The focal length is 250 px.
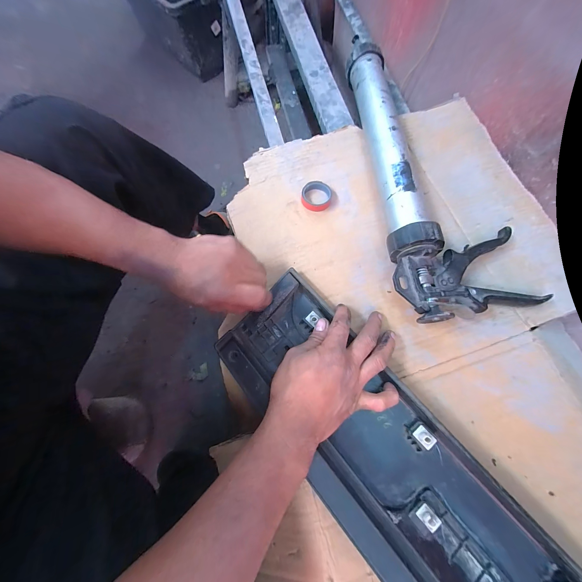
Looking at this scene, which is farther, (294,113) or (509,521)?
(294,113)

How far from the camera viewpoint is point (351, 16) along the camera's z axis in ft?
1.79

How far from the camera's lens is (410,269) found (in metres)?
0.30

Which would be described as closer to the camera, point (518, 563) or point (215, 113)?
point (518, 563)

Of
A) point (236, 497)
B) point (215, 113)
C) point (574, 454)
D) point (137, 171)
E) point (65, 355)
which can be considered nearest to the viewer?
point (236, 497)

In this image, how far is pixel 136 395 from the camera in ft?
2.01

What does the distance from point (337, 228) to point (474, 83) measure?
39.9cm

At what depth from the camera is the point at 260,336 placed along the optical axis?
12.35 inches

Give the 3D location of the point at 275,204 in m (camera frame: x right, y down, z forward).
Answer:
(-0.024, -0.136, 0.387)

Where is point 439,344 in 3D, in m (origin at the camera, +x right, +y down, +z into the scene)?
(0.187, 0.068, 0.310)

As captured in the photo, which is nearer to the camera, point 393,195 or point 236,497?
point 236,497

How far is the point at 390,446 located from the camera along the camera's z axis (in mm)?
268

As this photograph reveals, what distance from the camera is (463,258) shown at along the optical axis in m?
0.32

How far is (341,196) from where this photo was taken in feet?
1.27

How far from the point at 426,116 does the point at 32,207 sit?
1.914ft

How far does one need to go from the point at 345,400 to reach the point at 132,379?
616 millimetres

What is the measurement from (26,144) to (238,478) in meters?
0.38

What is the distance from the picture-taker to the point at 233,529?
0.17 metres

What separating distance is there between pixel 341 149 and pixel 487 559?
53.5 cm

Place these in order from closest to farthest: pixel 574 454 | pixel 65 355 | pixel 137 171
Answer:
pixel 574 454 < pixel 65 355 < pixel 137 171

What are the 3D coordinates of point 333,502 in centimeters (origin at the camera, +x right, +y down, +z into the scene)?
(4.1, 20.0, 23.3)

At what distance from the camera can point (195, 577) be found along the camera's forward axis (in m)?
0.15

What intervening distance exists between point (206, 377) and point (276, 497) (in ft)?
1.61
